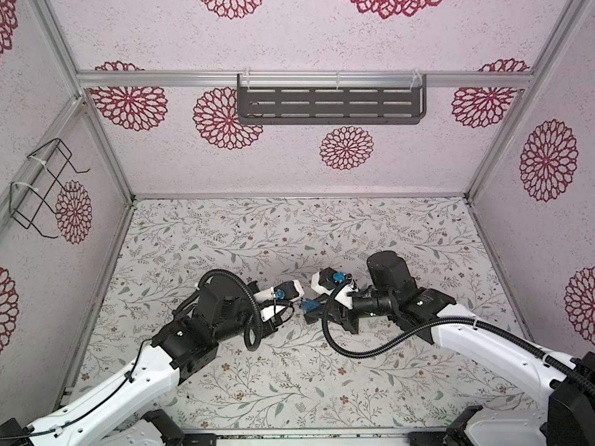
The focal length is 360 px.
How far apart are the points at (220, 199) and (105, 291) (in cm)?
44.7
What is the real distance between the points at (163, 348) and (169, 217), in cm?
70.3
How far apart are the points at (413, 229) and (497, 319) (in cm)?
34.2
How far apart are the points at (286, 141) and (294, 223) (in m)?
0.259
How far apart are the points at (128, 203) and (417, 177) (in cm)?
100.5
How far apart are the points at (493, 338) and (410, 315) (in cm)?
12.7
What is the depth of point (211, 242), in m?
1.116
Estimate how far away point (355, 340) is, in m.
0.919
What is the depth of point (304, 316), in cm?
95.3
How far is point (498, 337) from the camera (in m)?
0.511
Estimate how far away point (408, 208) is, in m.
1.213
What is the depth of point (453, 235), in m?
1.139
